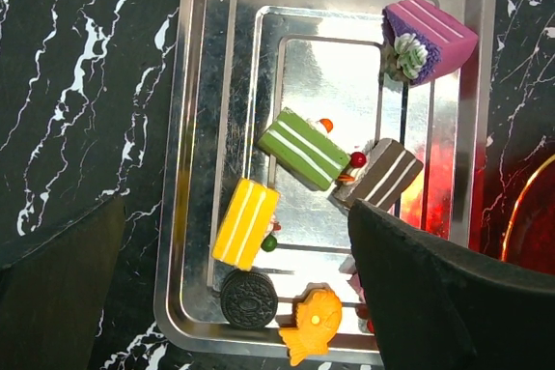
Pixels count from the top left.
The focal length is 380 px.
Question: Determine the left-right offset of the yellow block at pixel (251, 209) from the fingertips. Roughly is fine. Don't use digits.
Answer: Right: one centimetre.

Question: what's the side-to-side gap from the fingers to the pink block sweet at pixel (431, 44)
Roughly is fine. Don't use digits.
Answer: Right: fourteen centimetres.

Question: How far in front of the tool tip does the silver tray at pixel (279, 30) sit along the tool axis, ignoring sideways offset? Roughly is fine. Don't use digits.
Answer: Twenty centimetres.

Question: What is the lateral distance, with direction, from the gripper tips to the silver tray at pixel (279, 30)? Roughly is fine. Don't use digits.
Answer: Right: three centimetres.

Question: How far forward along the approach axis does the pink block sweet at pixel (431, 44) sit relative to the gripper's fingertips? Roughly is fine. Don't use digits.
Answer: Fifteen centimetres.

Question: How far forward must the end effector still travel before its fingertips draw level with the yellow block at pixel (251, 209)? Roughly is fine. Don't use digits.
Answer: Seven centimetres.

